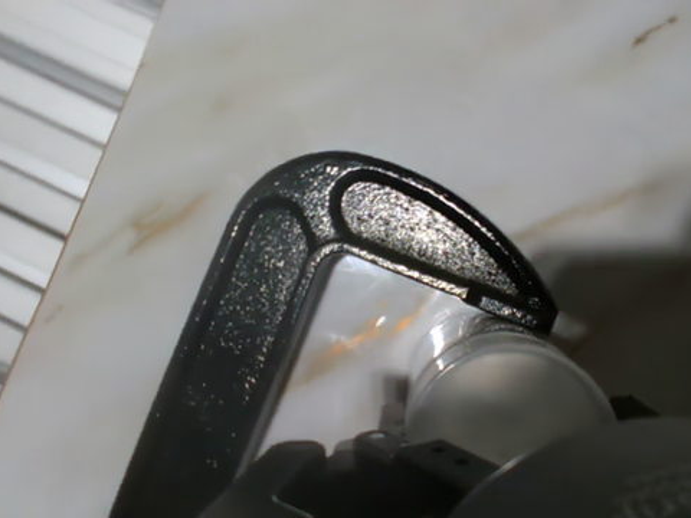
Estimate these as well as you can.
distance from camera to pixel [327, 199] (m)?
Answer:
0.273
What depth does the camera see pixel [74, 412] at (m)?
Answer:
0.303
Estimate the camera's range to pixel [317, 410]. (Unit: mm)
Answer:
288
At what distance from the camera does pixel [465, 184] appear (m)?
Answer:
0.280
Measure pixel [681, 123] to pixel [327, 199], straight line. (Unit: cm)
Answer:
15.4
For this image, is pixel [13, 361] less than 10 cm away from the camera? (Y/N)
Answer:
N
